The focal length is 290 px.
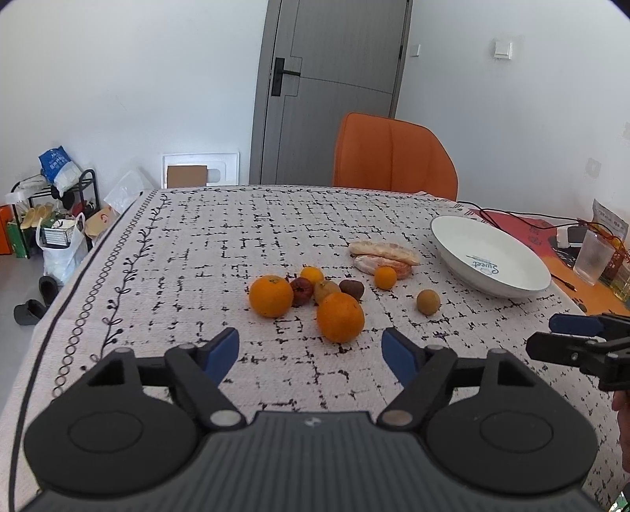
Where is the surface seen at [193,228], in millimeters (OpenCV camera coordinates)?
(-162, -48, 376)

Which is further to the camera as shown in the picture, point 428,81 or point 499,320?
point 428,81

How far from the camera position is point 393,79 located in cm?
156.4

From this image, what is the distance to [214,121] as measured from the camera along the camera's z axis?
4.812ft

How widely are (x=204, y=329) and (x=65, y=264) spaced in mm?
1553

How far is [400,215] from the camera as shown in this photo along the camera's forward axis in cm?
49.9

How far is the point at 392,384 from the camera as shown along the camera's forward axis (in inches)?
8.26

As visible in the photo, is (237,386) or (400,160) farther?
(400,160)

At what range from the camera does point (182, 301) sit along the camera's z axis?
0.251 m

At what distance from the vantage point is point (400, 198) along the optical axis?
0.597 m

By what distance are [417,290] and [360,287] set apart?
82 millimetres

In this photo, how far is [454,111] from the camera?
3.881 ft

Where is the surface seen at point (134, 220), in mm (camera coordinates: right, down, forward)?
(-263, -63, 372)

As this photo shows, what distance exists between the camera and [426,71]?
4.315ft

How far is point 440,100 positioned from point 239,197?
1345mm

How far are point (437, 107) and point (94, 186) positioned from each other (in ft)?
6.670

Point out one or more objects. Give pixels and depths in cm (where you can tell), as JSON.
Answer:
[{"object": "patterned tablecloth", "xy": [197, 243], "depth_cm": 34.4}, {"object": "clear cup", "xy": [594, 255]}, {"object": "orange chair", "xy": [394, 157], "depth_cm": 89.1}]

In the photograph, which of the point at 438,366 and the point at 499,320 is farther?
the point at 499,320
